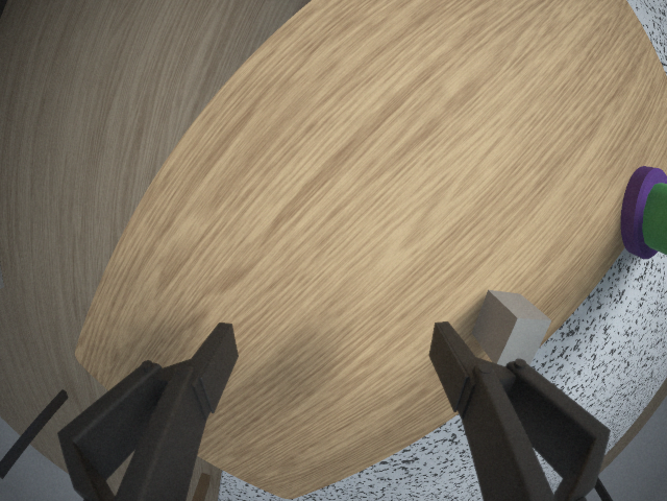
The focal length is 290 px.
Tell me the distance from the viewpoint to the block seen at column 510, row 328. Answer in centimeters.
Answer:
15.9cm
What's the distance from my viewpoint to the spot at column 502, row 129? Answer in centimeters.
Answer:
16.1cm
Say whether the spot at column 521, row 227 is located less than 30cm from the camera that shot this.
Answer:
yes
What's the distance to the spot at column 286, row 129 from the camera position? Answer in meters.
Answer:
0.163m
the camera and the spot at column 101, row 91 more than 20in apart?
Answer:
yes
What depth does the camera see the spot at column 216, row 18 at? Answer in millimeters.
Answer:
757mm
